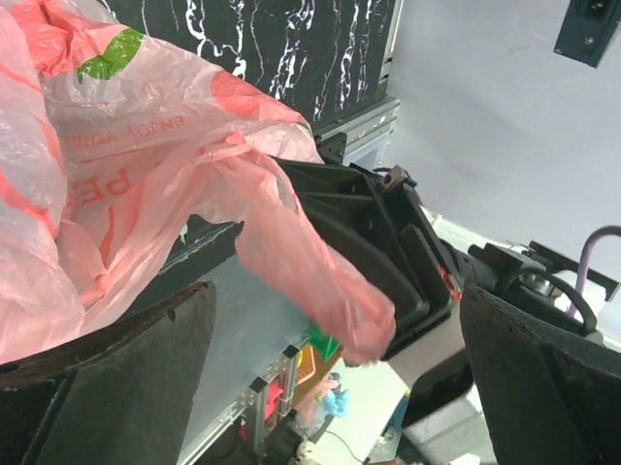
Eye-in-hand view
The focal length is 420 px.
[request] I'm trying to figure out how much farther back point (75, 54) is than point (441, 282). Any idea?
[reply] My estimate is 3.6 cm.
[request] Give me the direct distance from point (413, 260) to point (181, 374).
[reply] Somewhere around 13.3 cm.
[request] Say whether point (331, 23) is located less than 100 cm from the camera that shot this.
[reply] yes
